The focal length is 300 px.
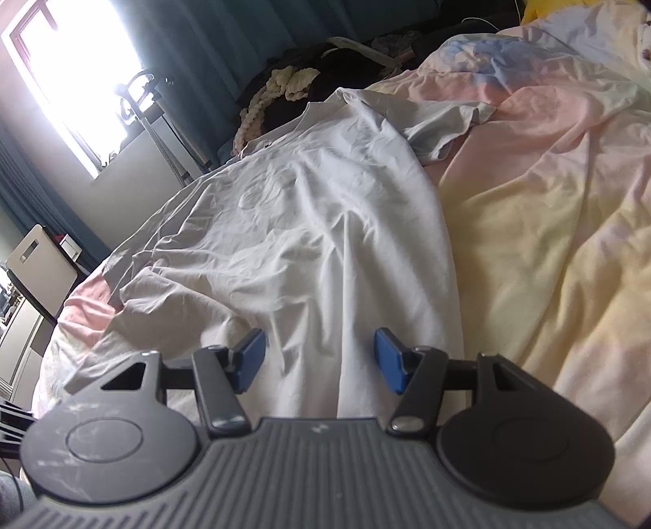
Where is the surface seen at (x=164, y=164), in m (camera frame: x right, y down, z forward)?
(-0.852, -0.545, 1.474)

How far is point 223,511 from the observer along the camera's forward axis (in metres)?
0.033

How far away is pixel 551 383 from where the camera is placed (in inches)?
4.64

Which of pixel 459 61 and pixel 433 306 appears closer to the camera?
pixel 433 306

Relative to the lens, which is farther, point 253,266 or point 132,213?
point 132,213

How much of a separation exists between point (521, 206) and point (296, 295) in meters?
0.199

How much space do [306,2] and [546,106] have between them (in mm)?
1419

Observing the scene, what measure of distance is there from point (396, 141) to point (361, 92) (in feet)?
0.544

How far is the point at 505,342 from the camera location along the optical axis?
5.73 inches

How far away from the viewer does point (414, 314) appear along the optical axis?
0.562ft

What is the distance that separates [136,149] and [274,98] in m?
0.875

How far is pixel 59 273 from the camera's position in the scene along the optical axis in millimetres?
1014

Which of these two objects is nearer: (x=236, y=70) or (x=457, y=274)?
(x=457, y=274)

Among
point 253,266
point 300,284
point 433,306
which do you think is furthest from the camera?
point 253,266

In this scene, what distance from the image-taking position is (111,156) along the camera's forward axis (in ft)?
4.803

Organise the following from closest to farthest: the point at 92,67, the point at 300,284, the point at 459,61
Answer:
the point at 300,284
the point at 459,61
the point at 92,67

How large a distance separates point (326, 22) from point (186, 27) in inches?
28.09

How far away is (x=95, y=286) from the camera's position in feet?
1.734

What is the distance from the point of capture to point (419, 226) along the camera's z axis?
8.55 inches

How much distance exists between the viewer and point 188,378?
0.084 metres

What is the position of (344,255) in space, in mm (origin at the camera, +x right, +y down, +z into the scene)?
(19, -5, 217)

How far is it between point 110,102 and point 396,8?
1702 mm

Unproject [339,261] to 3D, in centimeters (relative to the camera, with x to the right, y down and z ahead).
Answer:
(1.7, -0.1, 24.0)
